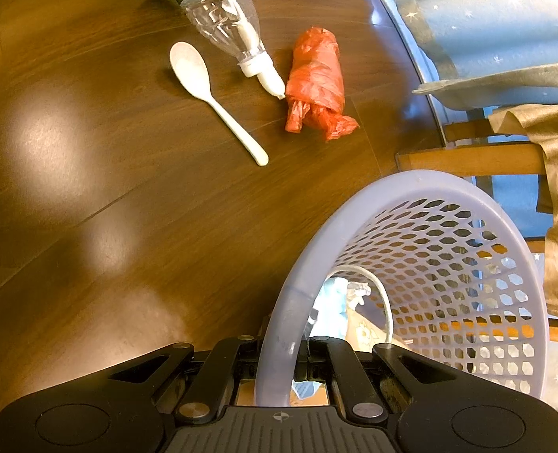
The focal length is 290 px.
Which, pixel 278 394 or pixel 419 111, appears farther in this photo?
pixel 419 111

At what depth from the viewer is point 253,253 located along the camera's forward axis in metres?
0.288

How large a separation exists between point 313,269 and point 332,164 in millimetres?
296

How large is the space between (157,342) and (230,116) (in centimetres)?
21.4

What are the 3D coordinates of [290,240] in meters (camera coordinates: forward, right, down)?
(0.320, 0.012, 0.015)

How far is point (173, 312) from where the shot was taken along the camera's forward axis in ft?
0.757

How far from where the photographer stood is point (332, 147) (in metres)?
0.379

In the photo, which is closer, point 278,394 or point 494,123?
point 278,394

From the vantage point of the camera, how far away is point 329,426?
50 mm

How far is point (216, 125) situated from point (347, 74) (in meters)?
0.271

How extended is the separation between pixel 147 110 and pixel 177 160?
53 mm

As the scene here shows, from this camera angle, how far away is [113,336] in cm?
19.5

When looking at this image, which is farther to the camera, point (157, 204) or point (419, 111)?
point (419, 111)

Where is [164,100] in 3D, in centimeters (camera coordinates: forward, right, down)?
(23.4, -9.9, -11.4)

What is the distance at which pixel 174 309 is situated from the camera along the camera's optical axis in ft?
0.762

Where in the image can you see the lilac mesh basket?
(459, 249)

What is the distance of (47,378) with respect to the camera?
0.154 m

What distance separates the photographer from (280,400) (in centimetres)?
8.6
